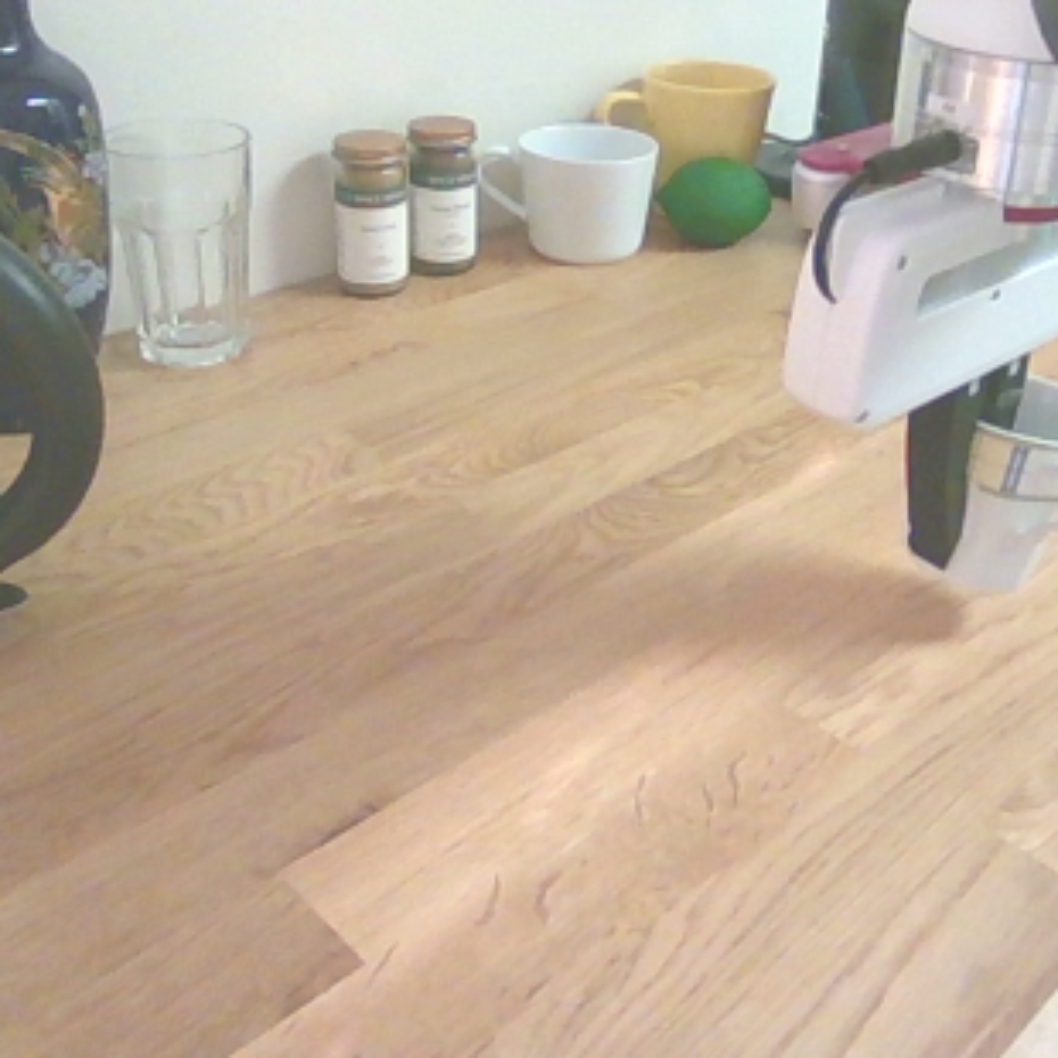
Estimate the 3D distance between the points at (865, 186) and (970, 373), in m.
0.113
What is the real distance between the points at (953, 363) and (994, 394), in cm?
5.5
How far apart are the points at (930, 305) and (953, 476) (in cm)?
10.2
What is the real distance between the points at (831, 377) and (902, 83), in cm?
11.2
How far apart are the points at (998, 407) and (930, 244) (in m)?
0.119
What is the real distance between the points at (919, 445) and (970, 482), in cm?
2.7
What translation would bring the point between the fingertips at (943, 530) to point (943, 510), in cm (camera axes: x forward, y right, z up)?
-2.1, -0.5, 1.1
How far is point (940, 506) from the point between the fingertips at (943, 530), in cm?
2.4
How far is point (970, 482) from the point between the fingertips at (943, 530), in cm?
3.4
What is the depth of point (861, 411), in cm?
46.3
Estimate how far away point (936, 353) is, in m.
0.480
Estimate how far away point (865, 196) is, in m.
0.442
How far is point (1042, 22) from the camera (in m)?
0.364
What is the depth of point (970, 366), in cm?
51.4
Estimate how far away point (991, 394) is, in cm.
53.6
